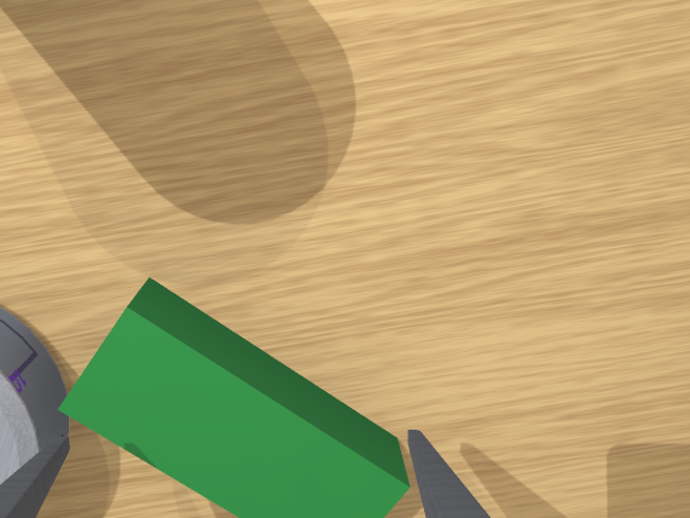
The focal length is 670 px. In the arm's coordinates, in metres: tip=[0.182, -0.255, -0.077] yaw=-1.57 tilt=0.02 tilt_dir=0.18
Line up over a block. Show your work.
Block: at (238, 426)
Spot straight below the gripper: (245, 400)
Error right in the picture: about -0.003 m
Error up in the picture: about -0.008 m
Picture right, in the arm's axes = (cos(yaw), sin(yaw)) = (cos(-1.57), sin(-1.57)) = (0.001, -1.000)
Picture up, in the arm's axes = (-sin(yaw), cos(yaw)) = (1.000, 0.001)
Move = error right * picture right + error up * picture up = -0.003 * (0.001, -1.000) + (-0.008) * (1.000, 0.001) = (-0.008, 0.003) m
Goal = tip + move = (0.182, -0.255) + (-0.008, 0.003) = (0.174, -0.252) m
Distance to move = sqrt((-0.008)^2 + 0.003^2) = 0.009 m
Lined up before the move (within 0.02 m)? 0.009 < 0.02, so yes
